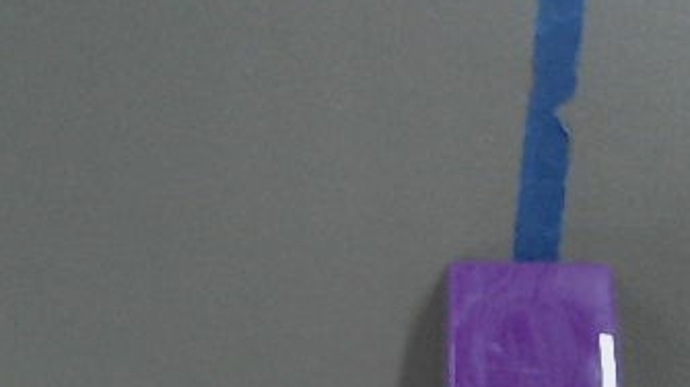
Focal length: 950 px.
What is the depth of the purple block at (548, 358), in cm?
17.4
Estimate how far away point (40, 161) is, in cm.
20.1
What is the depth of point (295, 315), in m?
0.20
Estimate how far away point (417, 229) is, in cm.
20.0
